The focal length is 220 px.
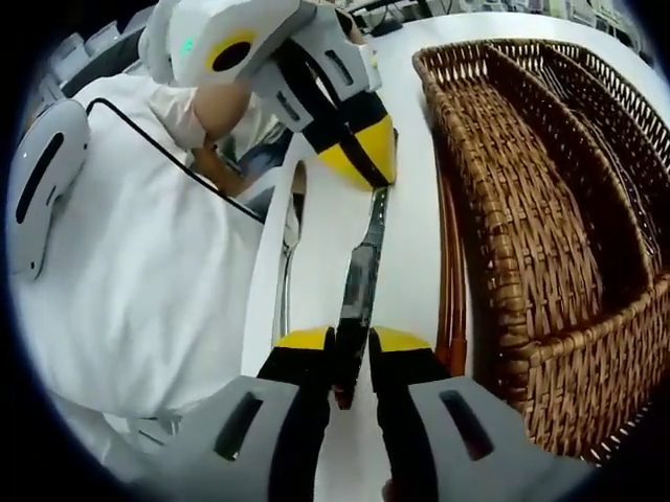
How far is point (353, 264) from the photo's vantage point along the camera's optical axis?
0.487 feet

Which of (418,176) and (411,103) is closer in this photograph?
(418,176)

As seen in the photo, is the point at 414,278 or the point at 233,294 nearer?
the point at 414,278

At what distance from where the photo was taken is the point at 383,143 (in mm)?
132

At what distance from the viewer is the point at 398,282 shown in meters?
0.133

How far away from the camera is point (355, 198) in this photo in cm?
17.9

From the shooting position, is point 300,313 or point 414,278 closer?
point 414,278

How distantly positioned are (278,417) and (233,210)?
0.243 m

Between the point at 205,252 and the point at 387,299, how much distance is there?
0.179m

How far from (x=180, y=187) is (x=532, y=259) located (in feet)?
1.010

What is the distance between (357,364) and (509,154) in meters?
0.179

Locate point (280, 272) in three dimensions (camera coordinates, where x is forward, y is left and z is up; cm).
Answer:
(17.8, 5.3, -2.8)

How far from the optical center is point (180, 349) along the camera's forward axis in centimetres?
14.1

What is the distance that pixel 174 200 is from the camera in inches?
7.05

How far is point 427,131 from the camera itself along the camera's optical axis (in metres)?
0.179

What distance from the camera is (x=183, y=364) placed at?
5.44 inches

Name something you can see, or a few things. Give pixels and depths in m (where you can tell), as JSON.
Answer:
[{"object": "knife", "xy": [361, 267], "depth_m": 0.145}, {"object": "metal spoon", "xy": [289, 251], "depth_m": 0.184}, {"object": "brown wicker tray", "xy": [544, 209]}]

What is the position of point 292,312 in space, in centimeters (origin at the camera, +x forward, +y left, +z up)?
(15.5, 3.8, -5.5)
